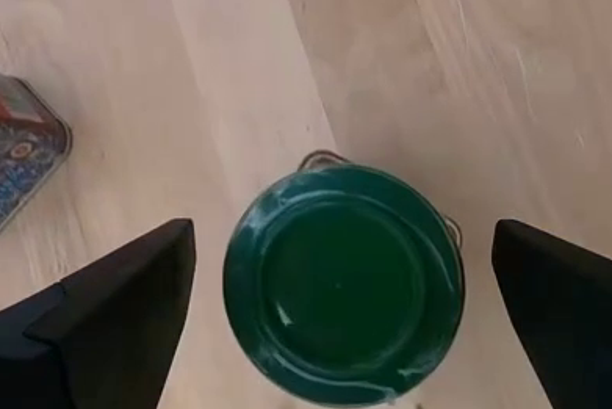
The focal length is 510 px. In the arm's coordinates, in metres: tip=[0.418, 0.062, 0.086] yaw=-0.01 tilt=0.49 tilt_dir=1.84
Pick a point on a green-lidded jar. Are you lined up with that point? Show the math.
Green-lidded jar: pixel (343, 285)
Where the gripper would land: (348, 247)
Offset right in the picture ~ 0.000 m
Offset up in the picture ~ -0.006 m
Picture right, in the arm's axes = (cos(yaw), sin(yaw)) = (cos(-0.01), sin(-0.01)) = (1.000, -0.010)
Picture up, in the arm's axes = (-sin(yaw), cos(yaw)) = (0.010, 1.000)
Move = offset right * picture right + offset up * picture up = 0.000 * (1.000, -0.010) + (-0.006) * (0.010, 1.000) = (0.000, -0.006) m
Goal = tip + move = (0.418, 0.062) + (0.000, -0.006) = (0.418, 0.056) m
Distance to move = sqrt(0.000**2 + (-0.006)**2) = 0.006 m
Lined up (within 0.02 m)? 0.006 < 0.02, so yes
